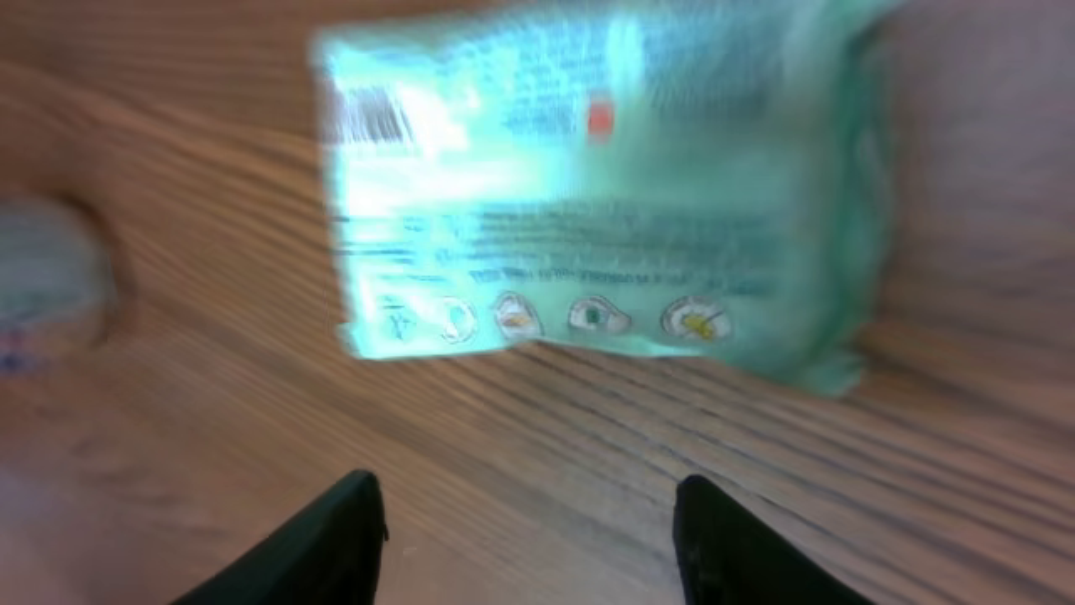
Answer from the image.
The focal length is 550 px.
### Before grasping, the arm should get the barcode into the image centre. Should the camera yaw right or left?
Left.

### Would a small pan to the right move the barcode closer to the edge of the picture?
Yes.

